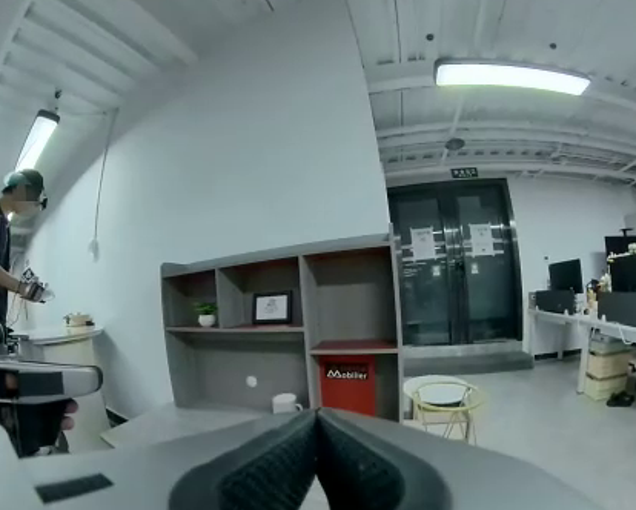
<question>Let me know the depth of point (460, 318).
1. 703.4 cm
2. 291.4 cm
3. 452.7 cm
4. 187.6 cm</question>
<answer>2</answer>
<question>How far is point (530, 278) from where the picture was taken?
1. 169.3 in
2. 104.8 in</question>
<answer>2</answer>
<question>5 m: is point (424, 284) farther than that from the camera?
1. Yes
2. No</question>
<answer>2</answer>
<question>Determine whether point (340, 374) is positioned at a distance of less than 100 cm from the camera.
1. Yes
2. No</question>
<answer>1</answer>
